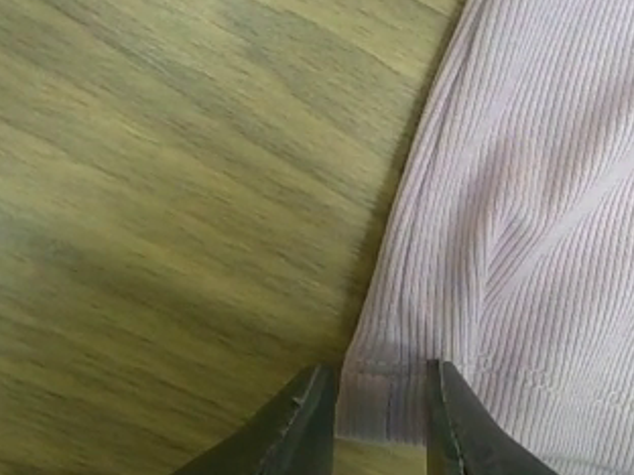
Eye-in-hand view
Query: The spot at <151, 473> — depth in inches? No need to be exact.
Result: 6
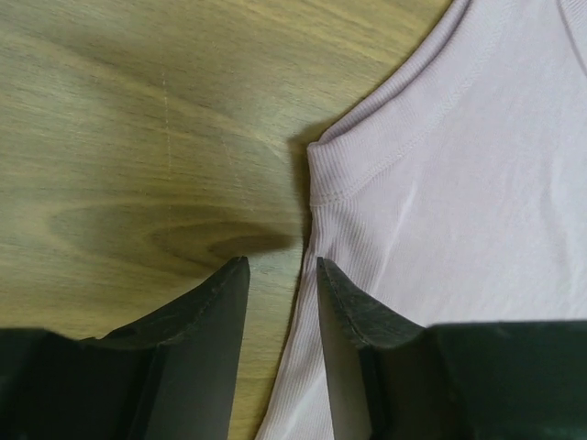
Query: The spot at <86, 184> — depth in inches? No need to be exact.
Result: 5
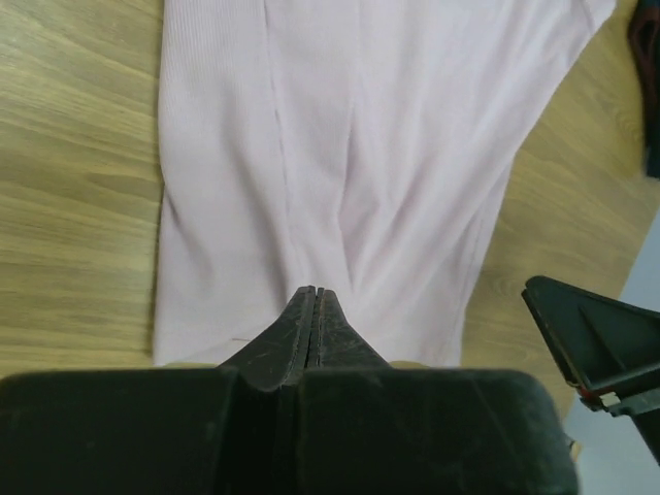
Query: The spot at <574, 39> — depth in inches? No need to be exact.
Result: 14
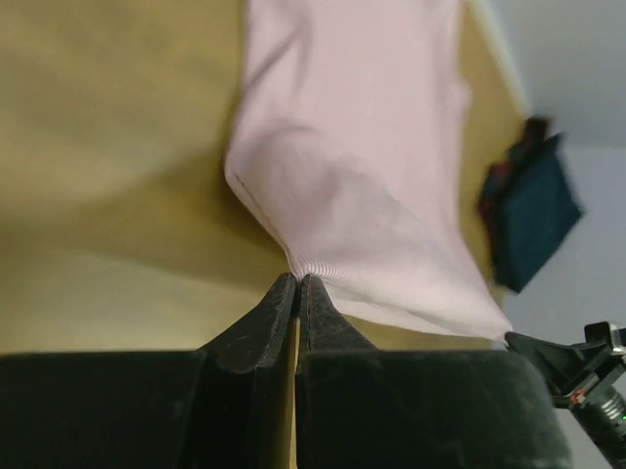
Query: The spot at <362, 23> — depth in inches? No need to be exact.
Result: 13
